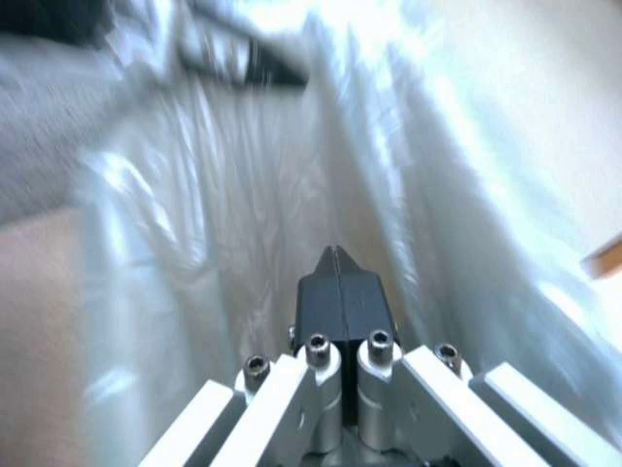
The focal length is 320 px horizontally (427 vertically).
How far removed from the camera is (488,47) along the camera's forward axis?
282mm

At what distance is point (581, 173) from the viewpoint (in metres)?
0.242

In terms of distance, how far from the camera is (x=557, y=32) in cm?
23.3

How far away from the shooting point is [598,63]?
8.57 inches

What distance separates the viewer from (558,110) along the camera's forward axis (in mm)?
245

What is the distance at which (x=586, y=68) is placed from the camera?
0.224 meters

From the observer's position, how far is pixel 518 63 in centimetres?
26.3

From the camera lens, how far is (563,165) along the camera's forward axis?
252mm
